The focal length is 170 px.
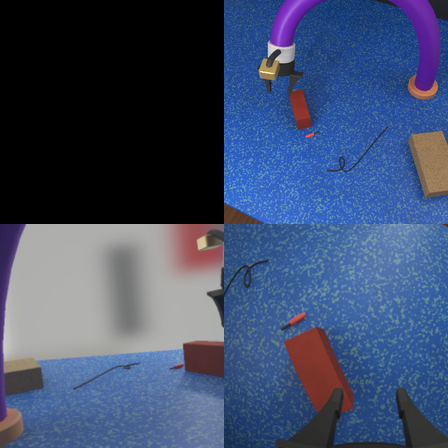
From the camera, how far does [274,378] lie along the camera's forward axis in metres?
0.243

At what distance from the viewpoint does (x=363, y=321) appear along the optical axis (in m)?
0.231

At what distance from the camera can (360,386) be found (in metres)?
0.231

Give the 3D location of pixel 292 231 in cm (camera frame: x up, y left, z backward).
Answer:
(17.4, 8.3, -24.2)

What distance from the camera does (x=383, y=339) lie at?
0.228 metres

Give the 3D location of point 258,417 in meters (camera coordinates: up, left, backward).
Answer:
(-0.139, 0.140, -0.247)

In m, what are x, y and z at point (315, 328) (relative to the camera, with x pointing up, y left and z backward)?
(0.008, 0.022, -0.181)

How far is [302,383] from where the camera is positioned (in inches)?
7.16

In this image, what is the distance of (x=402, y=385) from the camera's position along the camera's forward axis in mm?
225

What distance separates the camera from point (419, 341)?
22.3 cm

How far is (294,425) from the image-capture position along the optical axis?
0.241 m

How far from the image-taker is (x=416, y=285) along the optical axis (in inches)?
8.78
